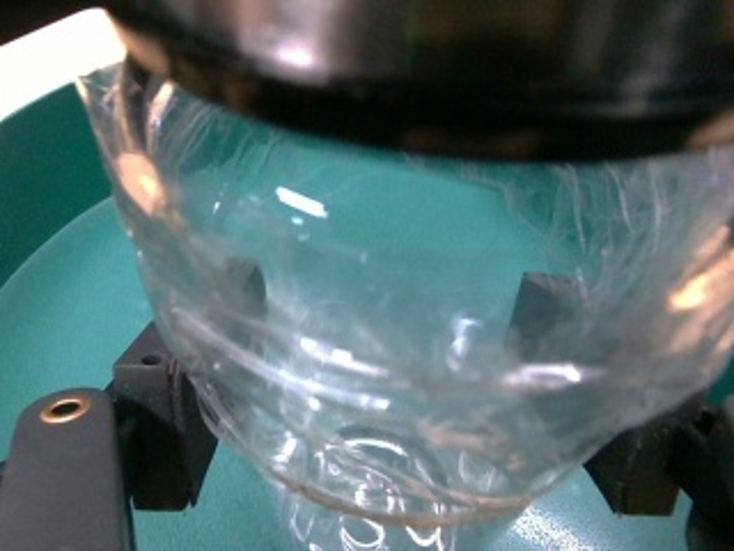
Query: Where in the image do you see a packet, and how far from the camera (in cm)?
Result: I can't tell, because I don't see any packet.
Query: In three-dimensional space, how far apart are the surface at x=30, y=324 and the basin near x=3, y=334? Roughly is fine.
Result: Just about 1 centimetre.
